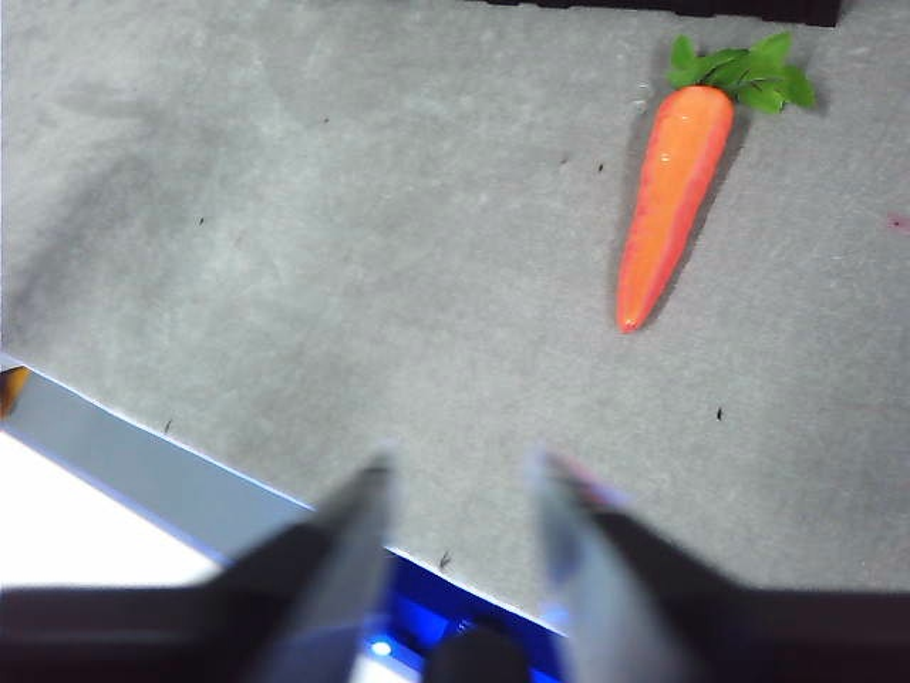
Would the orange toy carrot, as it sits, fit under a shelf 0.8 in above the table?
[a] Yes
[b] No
[b] No

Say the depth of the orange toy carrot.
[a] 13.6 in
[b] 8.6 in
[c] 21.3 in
[a] 13.6 in

